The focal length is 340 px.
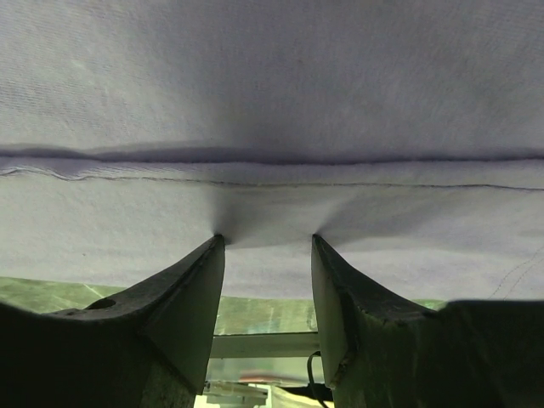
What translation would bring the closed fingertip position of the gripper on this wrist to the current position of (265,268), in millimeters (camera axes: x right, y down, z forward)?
(-1, 15, 20)

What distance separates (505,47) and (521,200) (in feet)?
0.215

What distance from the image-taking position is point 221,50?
6.9 cm

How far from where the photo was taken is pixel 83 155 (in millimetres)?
98

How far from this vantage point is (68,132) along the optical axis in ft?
0.296

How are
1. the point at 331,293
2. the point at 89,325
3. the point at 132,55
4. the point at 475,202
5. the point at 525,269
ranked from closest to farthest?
the point at 89,325
the point at 132,55
the point at 331,293
the point at 475,202
the point at 525,269

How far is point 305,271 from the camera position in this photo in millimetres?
174

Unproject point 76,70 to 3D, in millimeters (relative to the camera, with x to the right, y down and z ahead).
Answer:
(-45, -30, 74)

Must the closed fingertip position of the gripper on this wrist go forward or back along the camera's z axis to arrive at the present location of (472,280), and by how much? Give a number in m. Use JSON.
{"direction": "forward", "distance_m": 0.027}

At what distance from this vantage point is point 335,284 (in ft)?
0.295

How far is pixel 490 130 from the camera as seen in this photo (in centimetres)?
8.7

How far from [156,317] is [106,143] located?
0.172 feet

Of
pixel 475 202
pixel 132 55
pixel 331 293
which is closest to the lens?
pixel 132 55

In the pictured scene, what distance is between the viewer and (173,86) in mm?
77

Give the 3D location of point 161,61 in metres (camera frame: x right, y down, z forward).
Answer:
(-0.026, -0.030, 0.072)

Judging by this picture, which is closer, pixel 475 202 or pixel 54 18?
pixel 54 18

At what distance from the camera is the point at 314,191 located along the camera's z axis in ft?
0.362

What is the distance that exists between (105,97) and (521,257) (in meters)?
0.180

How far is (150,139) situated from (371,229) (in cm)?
8.8

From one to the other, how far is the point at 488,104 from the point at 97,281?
0.200 meters

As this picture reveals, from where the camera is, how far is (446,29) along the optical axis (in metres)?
0.065

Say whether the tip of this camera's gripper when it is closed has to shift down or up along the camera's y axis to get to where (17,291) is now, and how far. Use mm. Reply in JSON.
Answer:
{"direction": "down", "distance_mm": 45}

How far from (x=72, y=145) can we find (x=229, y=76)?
0.176 ft

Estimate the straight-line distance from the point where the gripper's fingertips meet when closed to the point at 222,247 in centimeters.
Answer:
2.1

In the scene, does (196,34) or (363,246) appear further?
(363,246)

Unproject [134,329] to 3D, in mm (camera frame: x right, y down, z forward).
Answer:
(-26, 23, 60)
